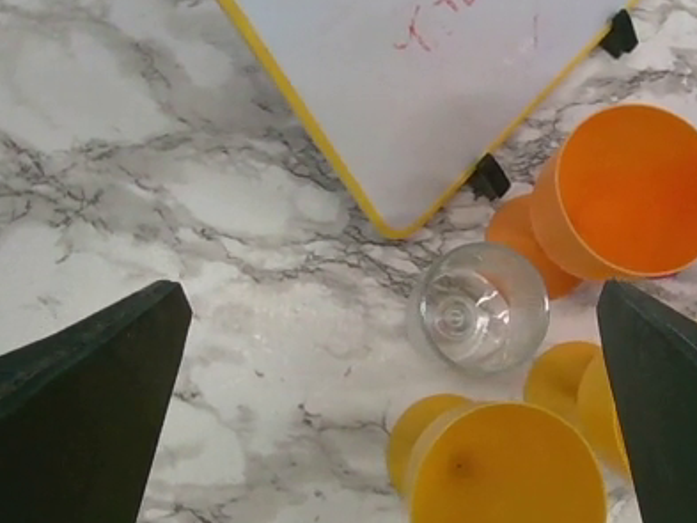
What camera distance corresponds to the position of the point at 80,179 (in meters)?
0.470

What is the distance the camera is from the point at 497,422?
299mm

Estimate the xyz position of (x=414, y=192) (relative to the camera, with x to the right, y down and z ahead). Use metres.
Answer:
(0.041, -0.043, 0.431)

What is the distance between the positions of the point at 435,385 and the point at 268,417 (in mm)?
107

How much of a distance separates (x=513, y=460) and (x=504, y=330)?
0.097 m

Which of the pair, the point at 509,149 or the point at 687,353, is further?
the point at 509,149

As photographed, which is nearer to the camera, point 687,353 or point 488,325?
point 687,353

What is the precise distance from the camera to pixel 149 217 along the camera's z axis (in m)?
0.468

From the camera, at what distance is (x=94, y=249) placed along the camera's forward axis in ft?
1.521

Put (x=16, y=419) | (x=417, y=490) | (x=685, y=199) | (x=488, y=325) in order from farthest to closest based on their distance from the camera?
(x=488, y=325), (x=685, y=199), (x=417, y=490), (x=16, y=419)

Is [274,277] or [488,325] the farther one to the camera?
[274,277]

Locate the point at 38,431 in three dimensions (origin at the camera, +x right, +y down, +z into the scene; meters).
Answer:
(-0.041, 0.022, 0.098)

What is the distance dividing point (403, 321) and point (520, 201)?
11.4 cm

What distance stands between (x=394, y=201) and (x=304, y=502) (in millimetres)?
194

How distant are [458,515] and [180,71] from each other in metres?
0.340

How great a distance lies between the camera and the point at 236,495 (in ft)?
1.461

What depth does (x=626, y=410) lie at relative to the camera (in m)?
0.127

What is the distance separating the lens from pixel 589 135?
1.076ft

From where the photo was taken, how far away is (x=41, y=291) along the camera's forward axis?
45.9 cm

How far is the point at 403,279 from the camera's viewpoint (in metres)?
0.466

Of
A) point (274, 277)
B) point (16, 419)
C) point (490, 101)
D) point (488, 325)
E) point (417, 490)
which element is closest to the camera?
point (16, 419)

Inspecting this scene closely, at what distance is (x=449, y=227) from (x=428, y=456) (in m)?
0.207

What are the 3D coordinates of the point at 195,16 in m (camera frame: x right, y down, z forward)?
(-0.106, -0.172, 0.488)
